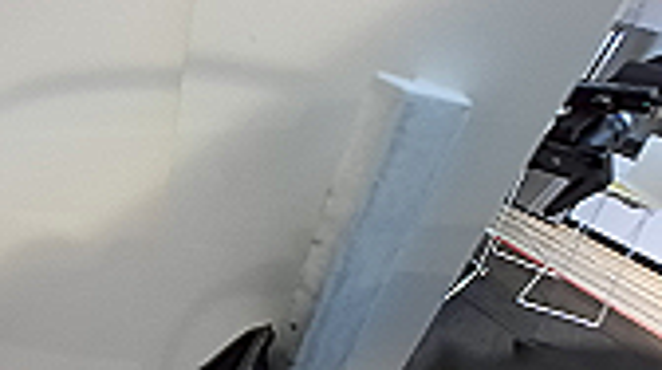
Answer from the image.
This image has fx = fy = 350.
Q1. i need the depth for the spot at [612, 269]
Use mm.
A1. 2569 millimeters

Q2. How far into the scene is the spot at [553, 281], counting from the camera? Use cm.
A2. 231.9 centimeters

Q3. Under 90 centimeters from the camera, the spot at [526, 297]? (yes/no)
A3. no

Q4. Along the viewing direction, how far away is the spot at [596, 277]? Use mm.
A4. 2440 millimeters

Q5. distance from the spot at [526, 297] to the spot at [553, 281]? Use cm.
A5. 42.9 centimeters

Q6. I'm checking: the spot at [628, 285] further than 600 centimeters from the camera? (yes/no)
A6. no

